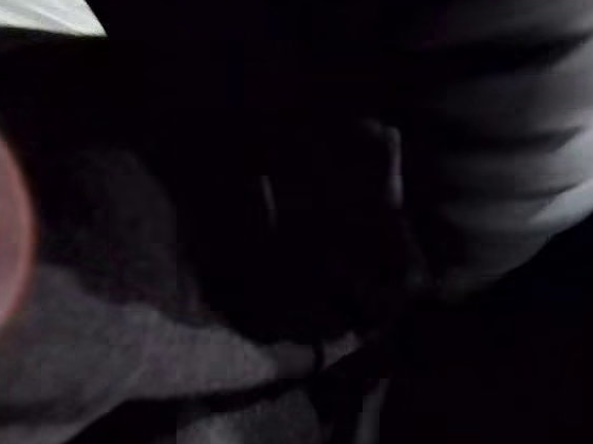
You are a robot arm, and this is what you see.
> From this vantage point, how far off is the surface at <32, 394>?
The scene depth at the surface at <32, 394> is 0.083 m.
> how far the surface at <0, 345> from the surface at <21, 351>
The vector from the surface at <0, 345> to the surface at <21, 351> has a length of 0.005 m.
> I'd like to know the distance between the surface at <0, 325> and the surface at <76, 350>.
The surface at <0, 325> and the surface at <76, 350> sit about 0.019 m from each other.
